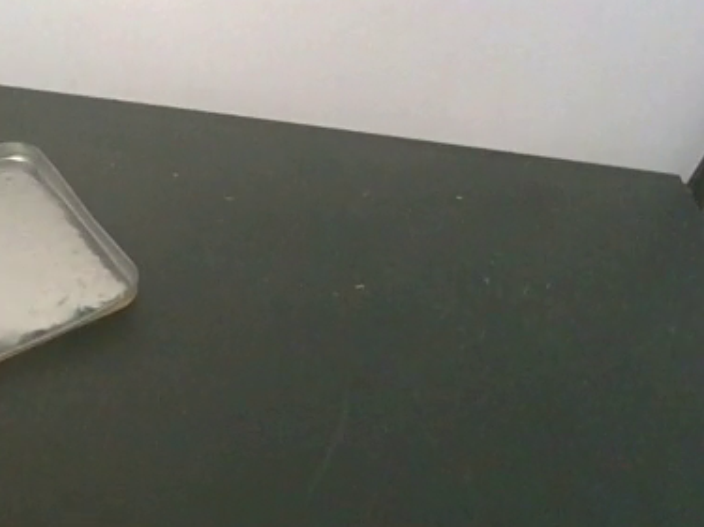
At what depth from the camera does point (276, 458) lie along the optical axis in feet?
1.420

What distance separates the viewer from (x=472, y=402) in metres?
0.493

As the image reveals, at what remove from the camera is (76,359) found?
17.74 inches

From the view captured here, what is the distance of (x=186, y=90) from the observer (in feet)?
2.192

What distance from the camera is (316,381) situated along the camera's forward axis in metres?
0.479

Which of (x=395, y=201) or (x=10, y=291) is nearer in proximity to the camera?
(x=10, y=291)

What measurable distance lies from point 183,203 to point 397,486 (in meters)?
0.256

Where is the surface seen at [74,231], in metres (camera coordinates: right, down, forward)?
(-0.185, -0.021, 0.521)

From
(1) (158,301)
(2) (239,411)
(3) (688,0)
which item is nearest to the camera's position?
(2) (239,411)

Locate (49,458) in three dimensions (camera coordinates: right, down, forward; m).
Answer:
(-0.157, 0.102, 0.401)

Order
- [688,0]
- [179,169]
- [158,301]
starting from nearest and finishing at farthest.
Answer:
[158,301], [179,169], [688,0]

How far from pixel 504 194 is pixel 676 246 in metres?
0.131

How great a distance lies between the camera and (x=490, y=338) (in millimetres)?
536

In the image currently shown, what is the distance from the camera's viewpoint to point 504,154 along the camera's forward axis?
702 mm

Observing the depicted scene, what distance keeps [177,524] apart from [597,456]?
0.796 ft

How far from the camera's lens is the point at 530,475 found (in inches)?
18.23

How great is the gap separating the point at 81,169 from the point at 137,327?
0.163 m

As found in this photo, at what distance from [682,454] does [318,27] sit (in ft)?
1.280

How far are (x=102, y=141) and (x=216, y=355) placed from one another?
0.744 feet

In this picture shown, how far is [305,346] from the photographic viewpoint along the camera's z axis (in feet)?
1.632

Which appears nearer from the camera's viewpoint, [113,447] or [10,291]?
[113,447]

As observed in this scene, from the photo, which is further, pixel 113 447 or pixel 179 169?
pixel 179 169

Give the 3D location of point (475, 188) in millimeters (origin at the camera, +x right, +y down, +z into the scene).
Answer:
(92, -57, 657)
